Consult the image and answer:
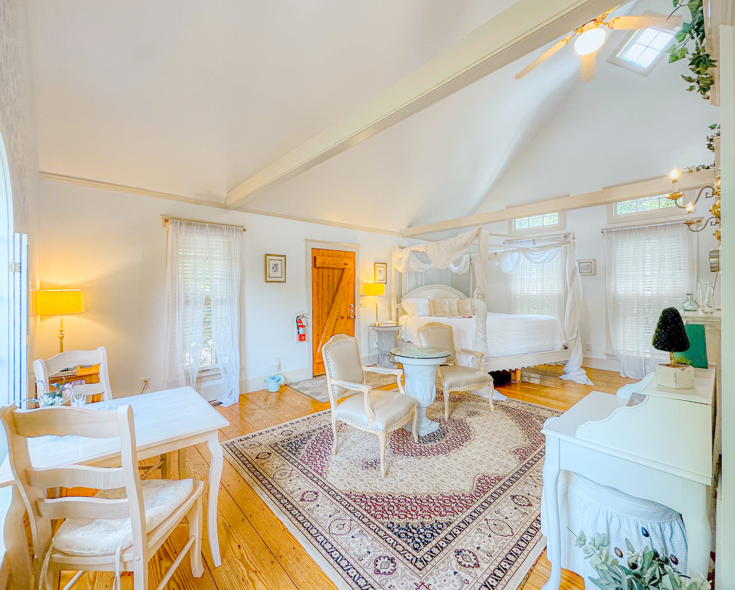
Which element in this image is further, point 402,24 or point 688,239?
point 688,239

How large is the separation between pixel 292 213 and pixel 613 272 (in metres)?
5.15

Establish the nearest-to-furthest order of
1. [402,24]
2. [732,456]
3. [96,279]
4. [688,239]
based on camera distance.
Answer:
[732,456] < [402,24] < [96,279] < [688,239]

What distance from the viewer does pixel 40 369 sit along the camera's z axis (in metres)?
1.78

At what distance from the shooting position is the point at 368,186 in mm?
4777

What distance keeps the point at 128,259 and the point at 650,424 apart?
427 cm

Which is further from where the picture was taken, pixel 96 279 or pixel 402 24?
pixel 96 279

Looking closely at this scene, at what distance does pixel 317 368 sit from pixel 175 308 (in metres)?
2.24

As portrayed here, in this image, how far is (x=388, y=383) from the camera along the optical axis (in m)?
4.60

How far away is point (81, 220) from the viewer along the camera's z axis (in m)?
3.11

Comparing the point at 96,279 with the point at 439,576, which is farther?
the point at 96,279

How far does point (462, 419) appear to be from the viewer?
3.26 meters

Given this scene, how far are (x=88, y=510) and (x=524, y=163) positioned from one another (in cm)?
717

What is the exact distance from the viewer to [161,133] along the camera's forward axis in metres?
2.97

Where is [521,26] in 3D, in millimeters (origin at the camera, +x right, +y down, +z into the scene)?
(684, -1198, 1410)

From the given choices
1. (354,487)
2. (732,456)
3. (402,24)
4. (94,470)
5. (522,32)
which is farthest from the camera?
(402,24)

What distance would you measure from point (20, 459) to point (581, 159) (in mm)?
7138

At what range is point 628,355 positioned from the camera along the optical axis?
16.1 feet

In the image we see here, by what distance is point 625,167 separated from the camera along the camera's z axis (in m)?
5.04

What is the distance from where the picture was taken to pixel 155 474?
7.75 feet

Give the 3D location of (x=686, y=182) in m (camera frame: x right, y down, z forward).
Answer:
(3.19, -1.12, 3.16)

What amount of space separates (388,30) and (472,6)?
778mm

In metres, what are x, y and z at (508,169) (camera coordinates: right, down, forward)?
(2.82, -2.50, 6.30)
